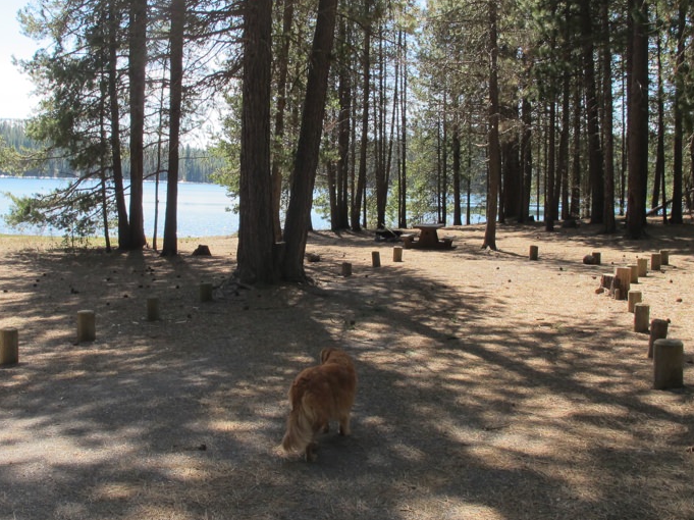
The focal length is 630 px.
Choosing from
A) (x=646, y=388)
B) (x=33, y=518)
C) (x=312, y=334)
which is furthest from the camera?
(x=312, y=334)

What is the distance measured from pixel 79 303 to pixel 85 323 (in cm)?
295

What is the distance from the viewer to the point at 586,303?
32.9 feet

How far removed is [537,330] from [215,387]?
172 inches

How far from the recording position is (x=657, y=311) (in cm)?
906

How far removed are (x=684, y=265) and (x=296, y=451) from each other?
40.0 feet

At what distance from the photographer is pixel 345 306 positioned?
9858 millimetres

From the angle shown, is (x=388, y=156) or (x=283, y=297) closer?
(x=283, y=297)

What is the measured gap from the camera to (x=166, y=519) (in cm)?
347

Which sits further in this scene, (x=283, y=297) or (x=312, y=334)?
(x=283, y=297)

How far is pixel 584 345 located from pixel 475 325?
5.06ft

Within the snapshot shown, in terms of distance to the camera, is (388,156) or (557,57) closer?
(557,57)

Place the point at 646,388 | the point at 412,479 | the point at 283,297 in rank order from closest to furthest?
the point at 412,479 → the point at 646,388 → the point at 283,297

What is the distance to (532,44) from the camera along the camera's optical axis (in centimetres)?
1895

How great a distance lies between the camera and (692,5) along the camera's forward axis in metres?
13.9

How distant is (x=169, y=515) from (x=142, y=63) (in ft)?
43.8

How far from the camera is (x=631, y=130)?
61.1ft

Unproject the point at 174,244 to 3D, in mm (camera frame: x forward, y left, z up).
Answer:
(16563, 4643, 425)

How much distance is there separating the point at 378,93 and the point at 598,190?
10.7m

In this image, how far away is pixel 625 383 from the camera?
19.7 ft

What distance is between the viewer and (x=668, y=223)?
23.5 meters

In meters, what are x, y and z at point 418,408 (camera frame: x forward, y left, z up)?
(5.44, -0.59, -1.24)

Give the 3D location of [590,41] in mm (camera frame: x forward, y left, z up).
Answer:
(19523, -7432, 6726)
